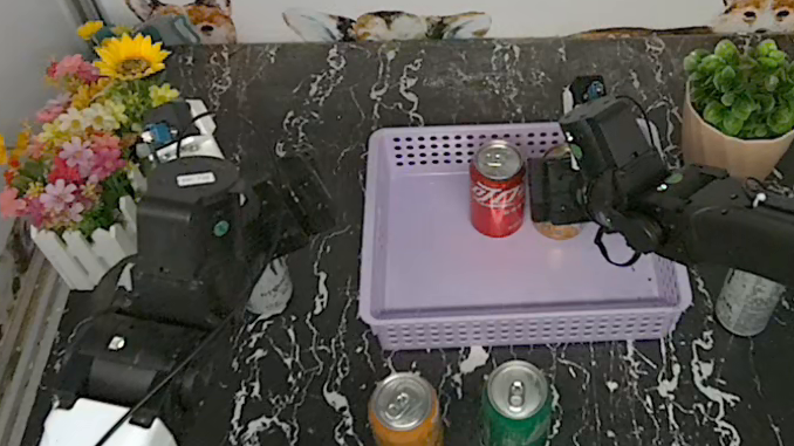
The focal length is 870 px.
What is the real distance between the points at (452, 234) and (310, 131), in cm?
25.0
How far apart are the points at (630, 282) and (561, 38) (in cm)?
41.7
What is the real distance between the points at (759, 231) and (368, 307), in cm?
42.5
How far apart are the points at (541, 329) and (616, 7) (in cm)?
52.1
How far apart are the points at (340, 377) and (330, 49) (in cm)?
49.6
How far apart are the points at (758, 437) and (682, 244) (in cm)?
31.2
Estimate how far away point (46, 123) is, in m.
0.92
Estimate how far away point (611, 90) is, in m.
1.19
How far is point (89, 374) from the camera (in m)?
0.51
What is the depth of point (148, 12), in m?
1.23
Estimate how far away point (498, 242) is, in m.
1.03
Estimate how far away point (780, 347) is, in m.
0.95
